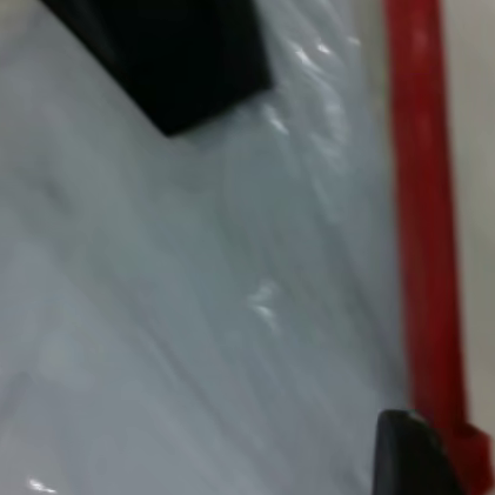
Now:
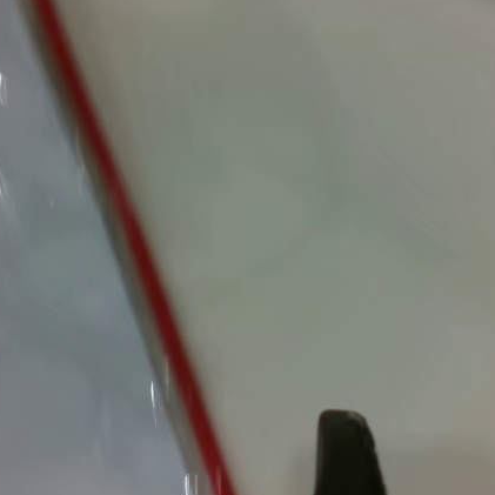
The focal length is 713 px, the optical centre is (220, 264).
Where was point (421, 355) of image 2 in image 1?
out of view
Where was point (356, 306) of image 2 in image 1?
out of view
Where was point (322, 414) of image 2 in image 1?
on the gripper
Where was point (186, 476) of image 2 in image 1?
out of view
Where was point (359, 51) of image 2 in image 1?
out of view
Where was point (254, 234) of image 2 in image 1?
out of view
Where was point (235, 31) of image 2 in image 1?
out of view
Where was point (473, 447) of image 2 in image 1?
out of view
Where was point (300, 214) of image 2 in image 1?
out of view
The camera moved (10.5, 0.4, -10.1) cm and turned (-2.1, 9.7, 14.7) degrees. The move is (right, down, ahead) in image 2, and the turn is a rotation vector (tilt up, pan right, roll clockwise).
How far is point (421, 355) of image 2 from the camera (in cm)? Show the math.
In image 1: out of view, so can't triangulate
Depth by eye ≈ 35.4 cm
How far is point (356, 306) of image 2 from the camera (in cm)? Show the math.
In image 1: out of view, so can't triangulate
Depth by eye ≈ 36.1 cm
